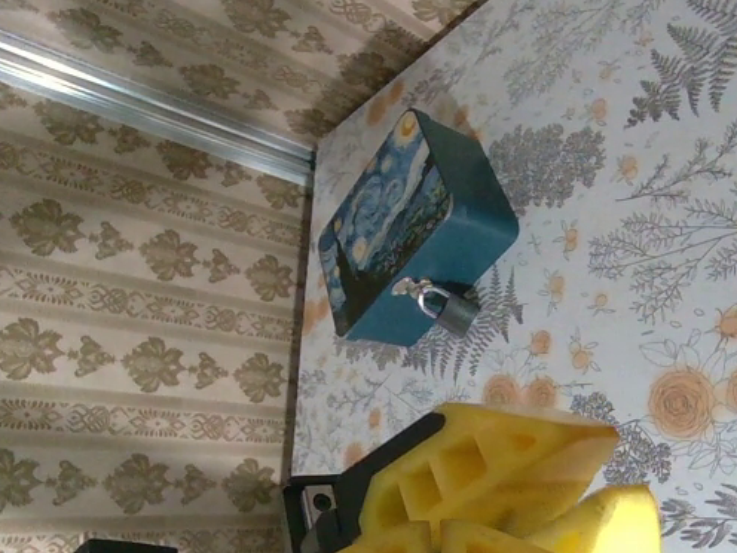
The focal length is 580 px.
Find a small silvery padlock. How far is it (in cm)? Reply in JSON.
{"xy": [450, 311], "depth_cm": 47.8}
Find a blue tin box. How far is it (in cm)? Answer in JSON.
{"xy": [425, 214], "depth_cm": 44.1}
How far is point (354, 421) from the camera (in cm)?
61.6
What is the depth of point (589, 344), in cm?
39.4
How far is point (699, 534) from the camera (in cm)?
31.6
